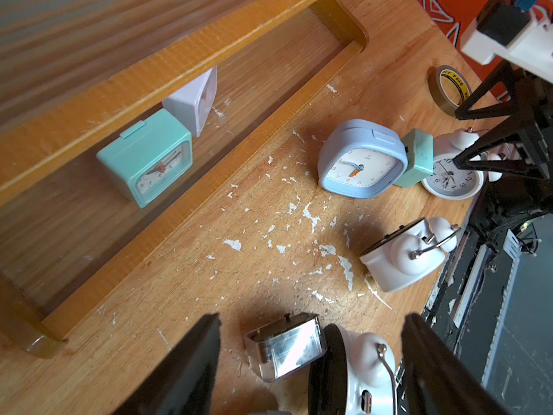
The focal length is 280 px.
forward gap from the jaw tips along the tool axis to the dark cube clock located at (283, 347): 7.6 cm
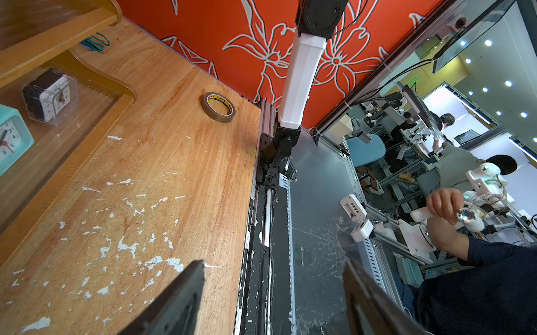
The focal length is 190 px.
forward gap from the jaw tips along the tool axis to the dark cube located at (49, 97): 20.4 cm
